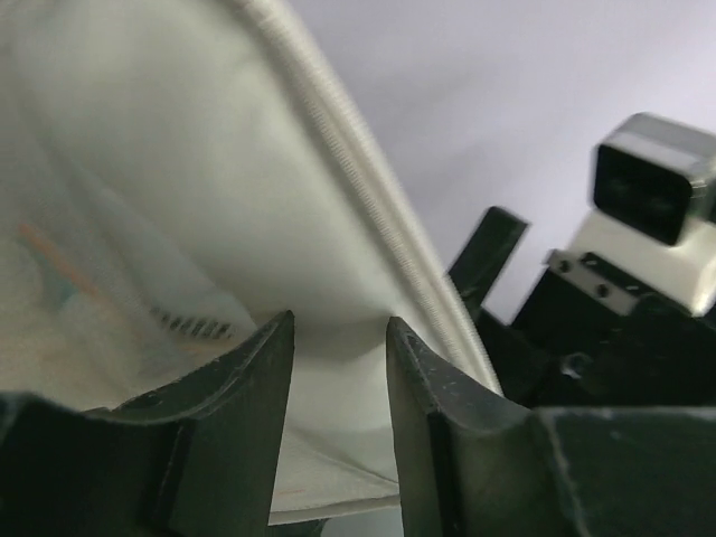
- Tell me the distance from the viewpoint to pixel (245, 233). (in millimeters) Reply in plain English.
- From the look of it, pixel (245, 233) is 126 millimetres from the camera.
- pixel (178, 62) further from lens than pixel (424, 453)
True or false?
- True
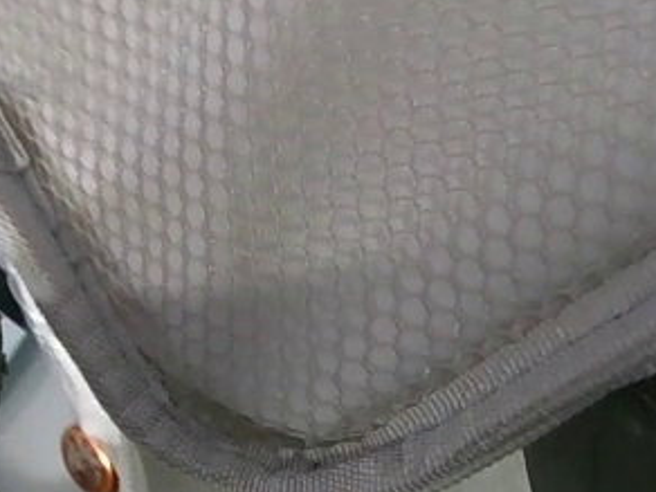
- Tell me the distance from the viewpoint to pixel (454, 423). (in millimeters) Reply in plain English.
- From the look of it, pixel (454, 423) is 109 millimetres from the camera.
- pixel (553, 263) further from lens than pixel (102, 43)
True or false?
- False
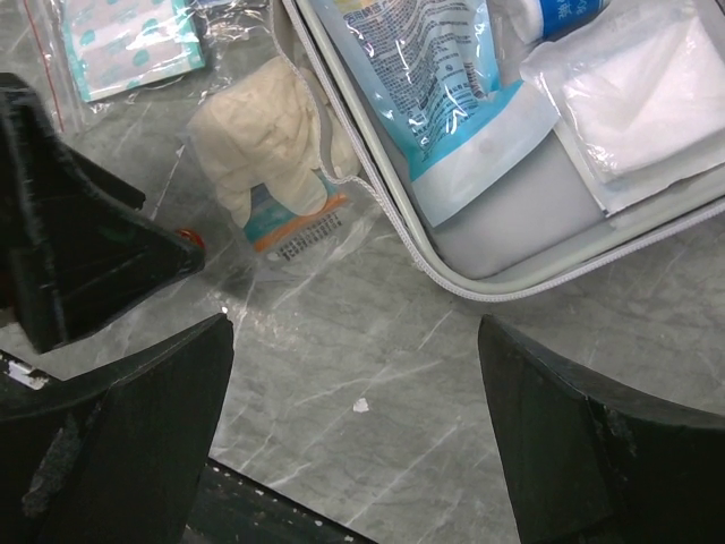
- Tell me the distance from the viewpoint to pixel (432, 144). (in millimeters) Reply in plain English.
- From the look of it, pixel (432, 144) is 235 millimetres from the camera.
